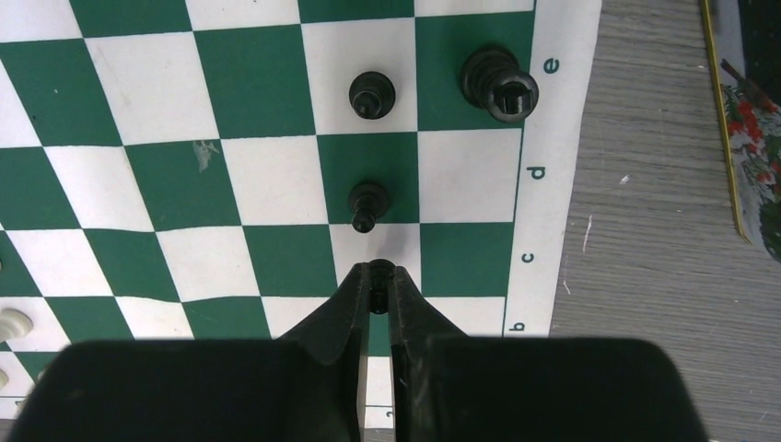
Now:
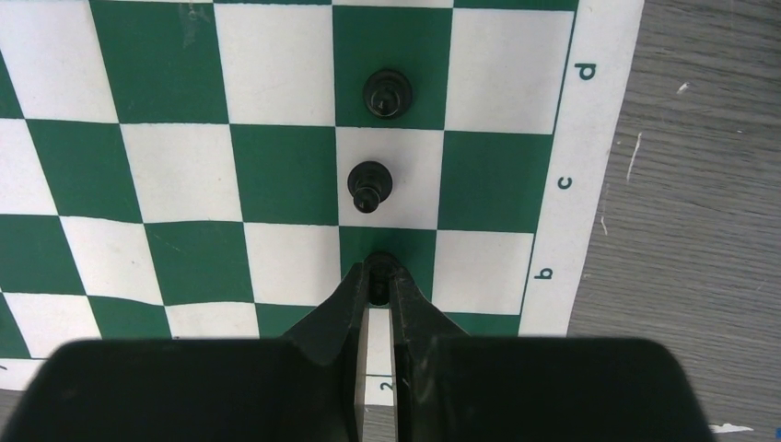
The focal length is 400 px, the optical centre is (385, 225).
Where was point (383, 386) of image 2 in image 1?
[389, 414]
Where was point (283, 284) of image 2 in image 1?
hidden
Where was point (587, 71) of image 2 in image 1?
[538, 172]
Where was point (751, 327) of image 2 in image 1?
[708, 361]
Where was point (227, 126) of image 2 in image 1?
[241, 227]
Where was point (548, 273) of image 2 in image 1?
[520, 326]
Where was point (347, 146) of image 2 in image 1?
[340, 238]
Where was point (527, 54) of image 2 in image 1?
[484, 162]
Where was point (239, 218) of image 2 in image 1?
[258, 294]
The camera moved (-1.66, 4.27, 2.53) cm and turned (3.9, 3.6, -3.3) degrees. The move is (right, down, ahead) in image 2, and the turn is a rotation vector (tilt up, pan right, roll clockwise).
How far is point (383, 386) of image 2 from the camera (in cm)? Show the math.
Same point in image 1: (389, 414)
Lens distortion: small
Without the rotation = (389, 414) rotated by (-3.9, -3.6, 3.3) degrees = (351, 448)
Disparity in y = 448 - 386 = 62 px
Pixels from centre = 448 - 225 = 223 px
Depth = (focal length * move down - pixels from centre * move ahead) / disparity = (400 * 4.27 - 223 * 2.53) / 62 = (1708 - 564.19) / 62 = 1143.81 / 62 = 18.4 cm
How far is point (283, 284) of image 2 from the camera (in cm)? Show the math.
Same point in image 1: hidden, so can't triangulate
Estimated depth ≈ 16.3 cm
